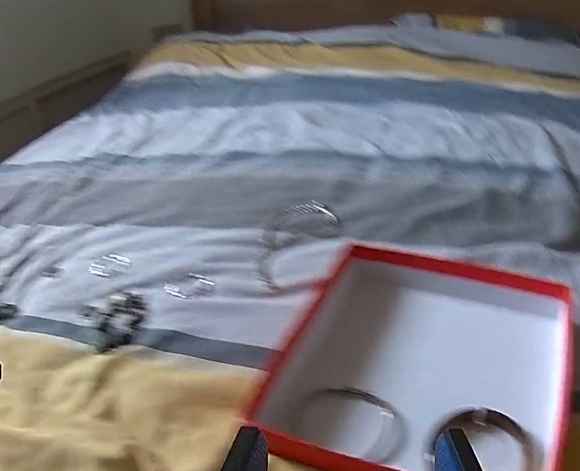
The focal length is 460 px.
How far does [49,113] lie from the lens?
182.3cm

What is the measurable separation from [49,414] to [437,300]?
35.6 cm

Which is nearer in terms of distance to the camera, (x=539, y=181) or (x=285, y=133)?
(x=539, y=181)

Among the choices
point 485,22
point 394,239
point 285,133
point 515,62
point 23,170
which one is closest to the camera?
point 394,239

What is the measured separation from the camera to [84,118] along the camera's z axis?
1.26 metres

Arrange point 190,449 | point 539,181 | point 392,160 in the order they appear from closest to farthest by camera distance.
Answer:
point 190,449 < point 539,181 < point 392,160

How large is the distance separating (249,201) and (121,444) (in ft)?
1.25

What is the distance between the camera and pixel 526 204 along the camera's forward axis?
0.54m

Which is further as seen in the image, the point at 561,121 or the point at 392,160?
the point at 561,121

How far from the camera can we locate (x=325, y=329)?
15.19 inches

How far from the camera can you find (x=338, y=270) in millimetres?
413

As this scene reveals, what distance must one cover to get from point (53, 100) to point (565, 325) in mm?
2109

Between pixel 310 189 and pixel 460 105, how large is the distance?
0.55 meters

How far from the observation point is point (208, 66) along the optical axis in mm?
1510

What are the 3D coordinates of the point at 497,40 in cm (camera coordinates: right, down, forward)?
(69.2, -72.1, 142.2)

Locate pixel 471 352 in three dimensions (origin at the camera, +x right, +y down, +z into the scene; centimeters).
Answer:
(14.6, 9.2, 34.3)

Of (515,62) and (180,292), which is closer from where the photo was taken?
(180,292)

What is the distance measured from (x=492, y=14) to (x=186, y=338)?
5.730ft

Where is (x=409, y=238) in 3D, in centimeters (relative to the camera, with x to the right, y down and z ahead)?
(13.0, 0.1, 49.7)

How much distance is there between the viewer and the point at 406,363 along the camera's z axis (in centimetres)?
34.6

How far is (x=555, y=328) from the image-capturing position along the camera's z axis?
0.34 m

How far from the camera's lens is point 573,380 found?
0.30 metres

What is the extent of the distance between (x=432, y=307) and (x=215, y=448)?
0.733ft
